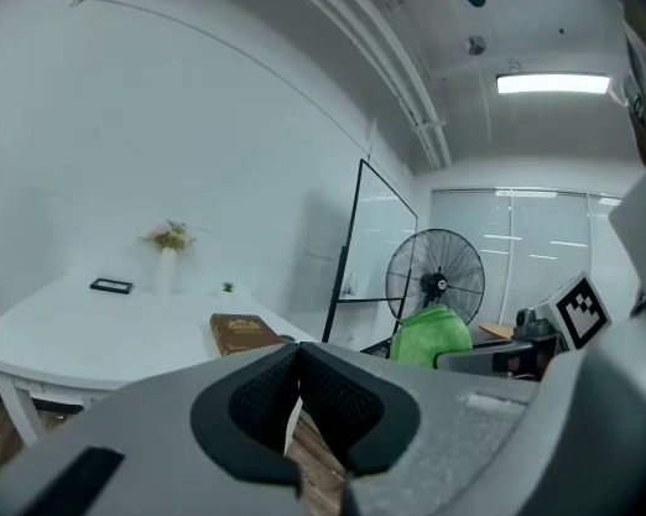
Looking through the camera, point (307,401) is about 9.2 cm away.
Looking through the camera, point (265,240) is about 103.4 cm away.
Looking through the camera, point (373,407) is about 5.9 cm away.
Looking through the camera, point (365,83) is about 166.6 cm away.
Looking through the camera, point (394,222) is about 158.7 cm away.
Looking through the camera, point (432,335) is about 20.2 cm away.
